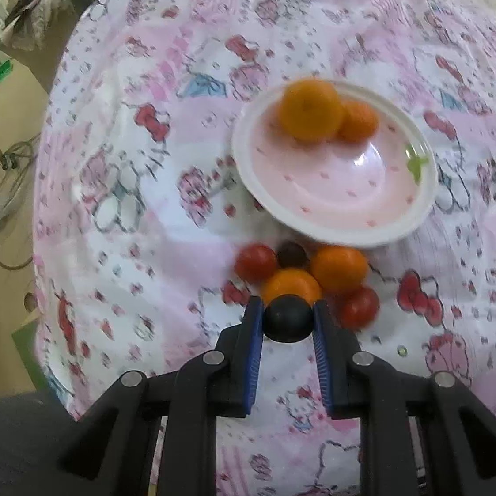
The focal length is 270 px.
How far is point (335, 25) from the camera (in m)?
0.313
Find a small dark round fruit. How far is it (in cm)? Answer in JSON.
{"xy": [288, 318], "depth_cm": 10.9}
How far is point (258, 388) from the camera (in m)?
0.184
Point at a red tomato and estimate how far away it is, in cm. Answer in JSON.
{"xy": [256, 262], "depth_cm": 19.9}
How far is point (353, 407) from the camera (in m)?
0.064
